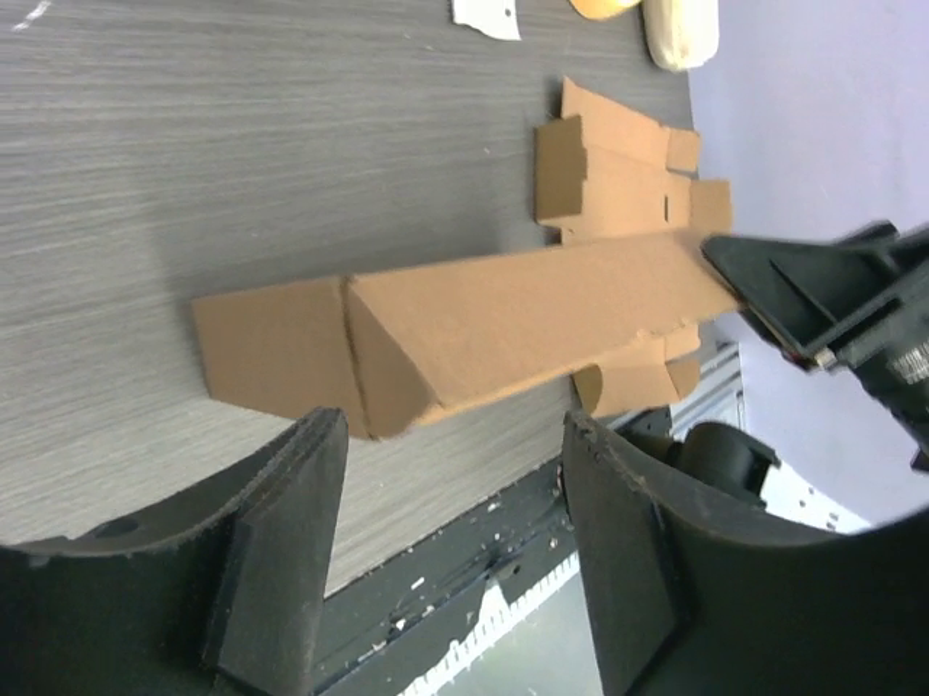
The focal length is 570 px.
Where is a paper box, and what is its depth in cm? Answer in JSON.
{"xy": [408, 347], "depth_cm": 18.9}
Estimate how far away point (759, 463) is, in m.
0.507
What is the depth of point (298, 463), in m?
0.106
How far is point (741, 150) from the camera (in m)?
0.719
